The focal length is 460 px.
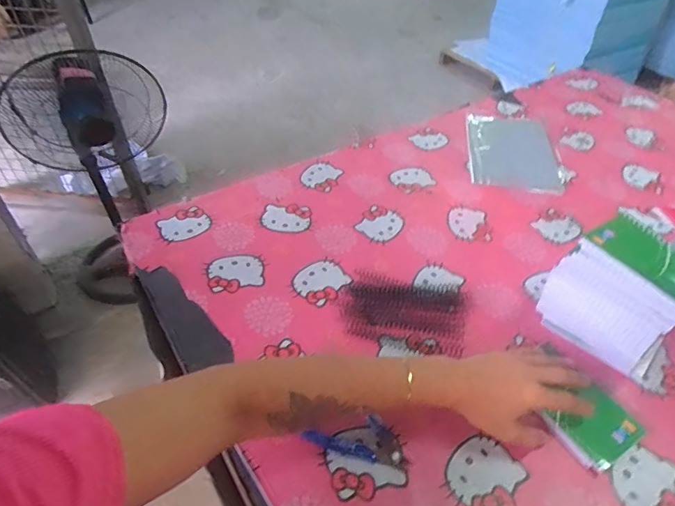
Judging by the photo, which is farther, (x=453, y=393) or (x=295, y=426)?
(x=453, y=393)

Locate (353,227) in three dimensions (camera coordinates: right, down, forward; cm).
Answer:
(2.7, -4.2, 75.8)

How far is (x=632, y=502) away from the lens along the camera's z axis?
0.463 meters

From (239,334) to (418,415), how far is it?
0.247m

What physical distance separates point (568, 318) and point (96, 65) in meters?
1.355

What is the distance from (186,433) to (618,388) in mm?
490

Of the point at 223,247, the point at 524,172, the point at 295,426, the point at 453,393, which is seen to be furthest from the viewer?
the point at 524,172

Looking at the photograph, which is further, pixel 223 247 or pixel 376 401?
pixel 223 247

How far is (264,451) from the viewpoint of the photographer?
0.487 metres

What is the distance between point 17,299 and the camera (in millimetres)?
1525

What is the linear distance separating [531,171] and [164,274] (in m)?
0.690

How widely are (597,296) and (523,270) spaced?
15.3 centimetres

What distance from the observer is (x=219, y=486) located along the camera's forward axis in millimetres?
482

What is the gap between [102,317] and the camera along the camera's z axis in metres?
1.690

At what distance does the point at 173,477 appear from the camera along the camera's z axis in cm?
34.2

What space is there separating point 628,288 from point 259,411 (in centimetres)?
42.1

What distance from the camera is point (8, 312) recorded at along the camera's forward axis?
56.35 inches

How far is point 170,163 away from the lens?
235.5cm

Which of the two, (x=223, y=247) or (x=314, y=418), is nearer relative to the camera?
(x=314, y=418)

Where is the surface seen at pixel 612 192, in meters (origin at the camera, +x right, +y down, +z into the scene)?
(0.508, -0.111, 0.847)

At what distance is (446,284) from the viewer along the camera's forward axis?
66.7cm

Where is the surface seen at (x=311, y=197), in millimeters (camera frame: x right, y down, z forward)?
(-46, -98, 815)

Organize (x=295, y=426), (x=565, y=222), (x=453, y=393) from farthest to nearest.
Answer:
(x=565, y=222), (x=453, y=393), (x=295, y=426)
